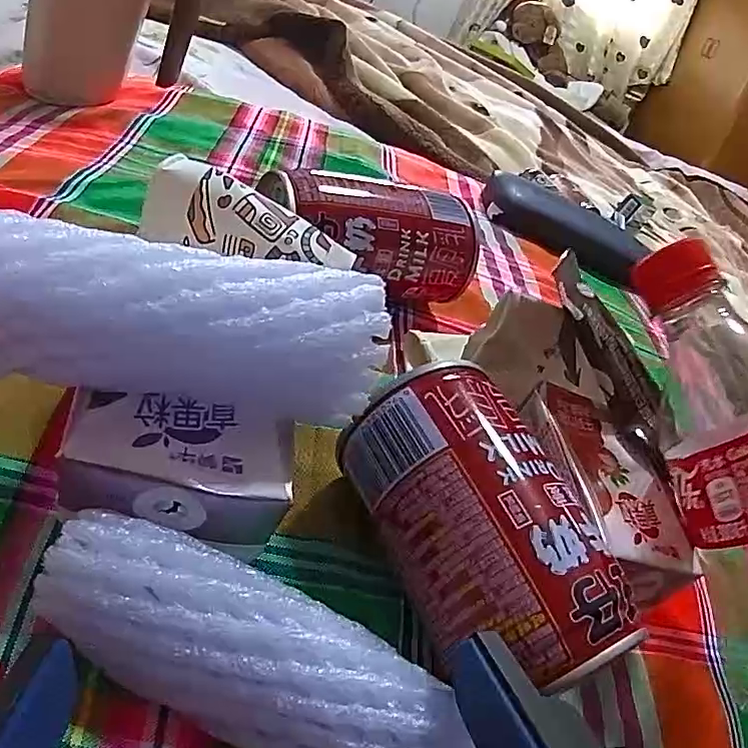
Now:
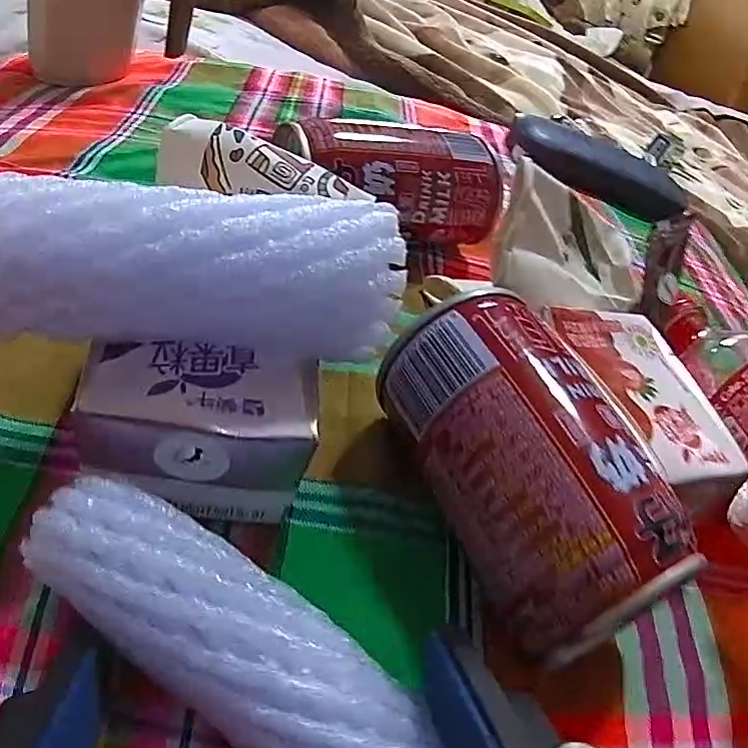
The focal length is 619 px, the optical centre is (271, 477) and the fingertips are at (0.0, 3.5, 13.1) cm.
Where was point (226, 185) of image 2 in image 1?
[212, 232]
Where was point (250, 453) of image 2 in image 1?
[226, 509]
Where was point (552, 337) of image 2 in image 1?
[507, 414]
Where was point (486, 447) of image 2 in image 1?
[432, 526]
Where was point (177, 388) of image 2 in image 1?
[161, 441]
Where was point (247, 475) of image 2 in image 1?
[221, 528]
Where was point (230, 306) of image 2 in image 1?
[221, 368]
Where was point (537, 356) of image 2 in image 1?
[494, 433]
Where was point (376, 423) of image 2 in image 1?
[336, 481]
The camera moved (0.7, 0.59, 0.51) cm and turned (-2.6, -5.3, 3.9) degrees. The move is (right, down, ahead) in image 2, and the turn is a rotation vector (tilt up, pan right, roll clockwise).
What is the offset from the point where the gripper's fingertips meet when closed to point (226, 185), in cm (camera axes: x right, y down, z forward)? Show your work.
In image 1: (212, 232)
Lens distortion: too large to triangulate
Estimated depth ≈ 18.7 cm
Right of the camera ≈ -1.5 cm
Down from the camera ≈ -9.6 cm
From the fingertips = (right, down, depth) − fingertips = (-1.5, -9.6, 18.7) − (0.0, 3.5, 13.1) = (-1.5, -13.1, 5.6) cm
Between the fingers? no
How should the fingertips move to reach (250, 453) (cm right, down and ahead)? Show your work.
In image 1: (226, 509)
Lens distortion: small
With the camera's turn undone = (226, 509) rotated by (2.6, 5.3, -3.9) degrees = (285, 482)
Disparity in x = 285 − 250 = 35 px
Pixels from centre = 285 − 271 = 14 px
Depth = (focal length × move right − pixels from centre × move ahead) ÷ disparity = (619 × 0.7 − 14 × 0.51) ÷ 35 = (433.3 − 7.14) ÷ 35 = 426.16 ÷ 35 = 12.2 cm
Right of the camera = (x − centre x) × depth ÷ focal length = (250 − 271) × 12.2 ÷ 619 = -0.4 cm
Down from the camera = (y − centre y) × depth ÷ focal length = (453 − 477) × 12.2 ÷ 619 = -0.5 cm
From the fingertips = (right, down, depth) − fingertips = (-0.4, -0.5, 12.2) − (0.0, 3.5, 13.1) = (-0.4, -4.0, -0.9) cm
Between the fingers? no
